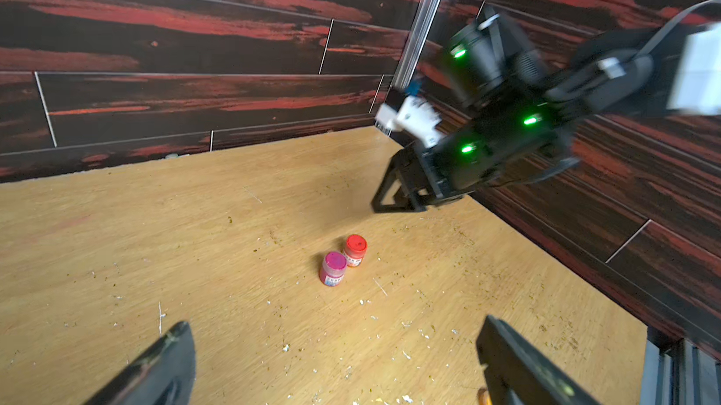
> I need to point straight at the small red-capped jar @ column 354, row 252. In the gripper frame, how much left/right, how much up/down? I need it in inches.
1.2 to the right, 8.3 down
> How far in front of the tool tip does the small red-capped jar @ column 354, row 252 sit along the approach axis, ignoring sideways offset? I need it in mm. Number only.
269
